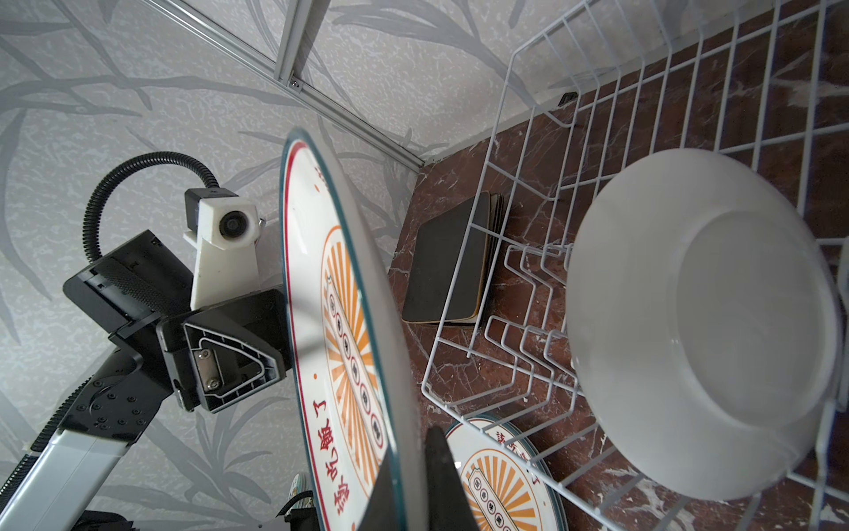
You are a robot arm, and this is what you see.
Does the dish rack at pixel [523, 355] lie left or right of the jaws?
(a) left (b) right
(b)
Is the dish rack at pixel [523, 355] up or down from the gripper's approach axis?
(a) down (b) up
(a)
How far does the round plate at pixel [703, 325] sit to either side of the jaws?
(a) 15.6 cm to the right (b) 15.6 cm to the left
(a)
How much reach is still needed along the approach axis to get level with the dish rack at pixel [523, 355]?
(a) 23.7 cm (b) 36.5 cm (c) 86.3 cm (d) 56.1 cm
(a)
